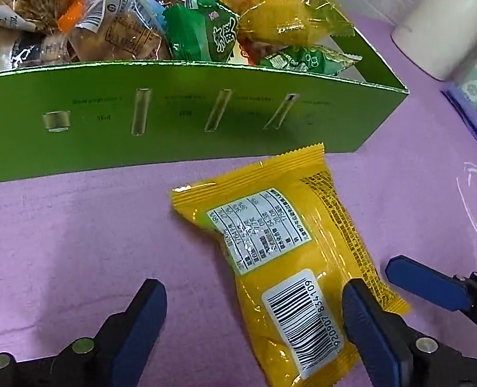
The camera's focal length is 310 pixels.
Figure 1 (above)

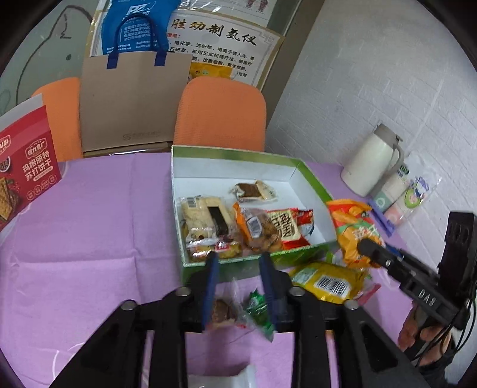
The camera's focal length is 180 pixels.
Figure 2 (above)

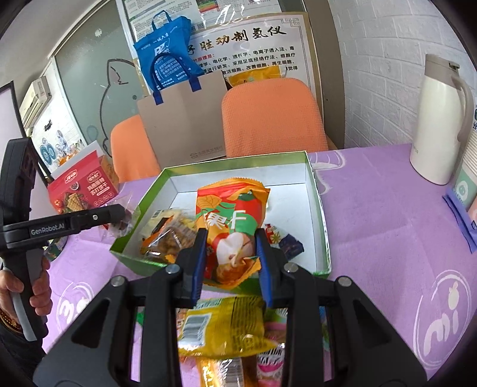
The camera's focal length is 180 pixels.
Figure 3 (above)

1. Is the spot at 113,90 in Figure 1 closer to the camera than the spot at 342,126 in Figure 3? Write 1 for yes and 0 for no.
1
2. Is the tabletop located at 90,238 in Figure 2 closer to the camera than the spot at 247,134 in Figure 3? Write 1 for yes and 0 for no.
1
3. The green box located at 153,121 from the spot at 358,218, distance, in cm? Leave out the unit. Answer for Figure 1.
14.2
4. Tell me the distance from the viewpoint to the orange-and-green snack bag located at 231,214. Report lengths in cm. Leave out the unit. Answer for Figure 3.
11.8
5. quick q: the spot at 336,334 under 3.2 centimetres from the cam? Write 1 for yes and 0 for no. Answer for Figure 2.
0
